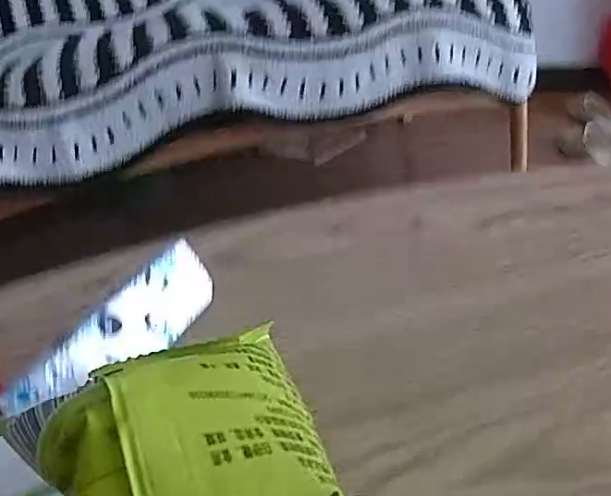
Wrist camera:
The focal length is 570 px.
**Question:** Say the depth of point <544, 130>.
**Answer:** Roughly 64.9 in.

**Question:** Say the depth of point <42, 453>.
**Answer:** Roughly 4.1 in.

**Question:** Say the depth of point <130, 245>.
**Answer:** Roughly 50.4 in.

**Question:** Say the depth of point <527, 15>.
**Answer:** Roughly 39.5 in.

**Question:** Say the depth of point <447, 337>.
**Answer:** Roughly 9.3 in.

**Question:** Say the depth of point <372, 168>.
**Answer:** Roughly 58.9 in.

